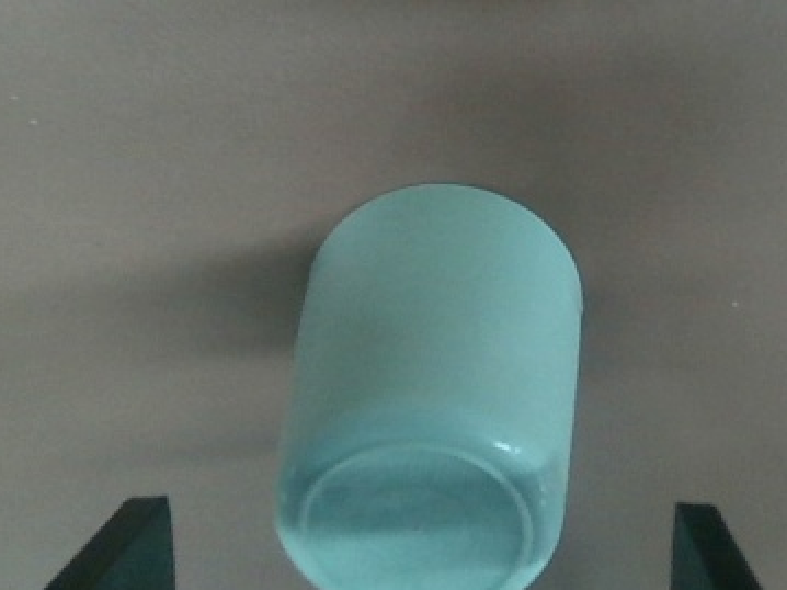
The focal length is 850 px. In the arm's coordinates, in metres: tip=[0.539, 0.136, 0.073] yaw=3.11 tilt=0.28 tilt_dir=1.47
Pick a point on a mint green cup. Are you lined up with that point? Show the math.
Mint green cup: pixel (430, 413)
Spot straight below the gripper: (432, 522)
Error right in the image ≈ 0.001 m
Error up in the image ≈ 0.027 m
Image right, in the arm's axes = (cos(yaw), sin(yaw)) = (cos(3.11), sin(3.11)) = (-1.000, 0.032)
Image up, in the arm's axes = (-sin(yaw), cos(yaw)) = (-0.032, -1.000)
Move = error right × image right + error up × image up = 0.001 × (-1.000, 0.032) + 0.027 × (-0.032, -1.000) = (-0.002, -0.027) m
Target = tip + move = (0.539, 0.136) + (-0.002, -0.027) = (0.537, 0.109) m
Length of the move = √((-0.002)² + (-0.027)²) = 0.027 m
Lined up (within 0.02 m)? 0.027 ≥ 0.02, so no
